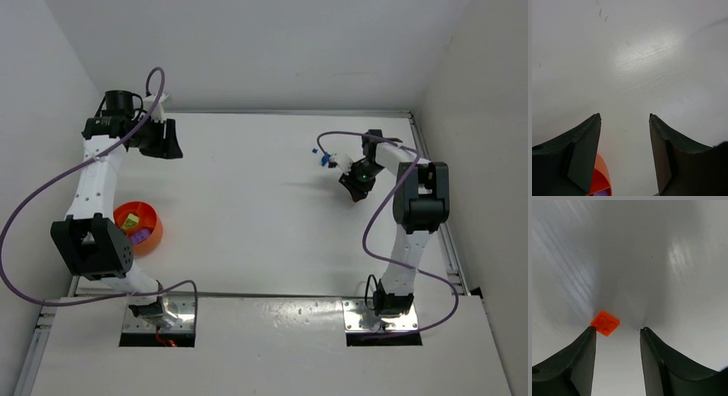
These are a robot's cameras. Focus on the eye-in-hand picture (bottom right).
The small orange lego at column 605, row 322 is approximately 18 millimetres in width.
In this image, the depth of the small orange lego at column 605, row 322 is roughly 151 millimetres.
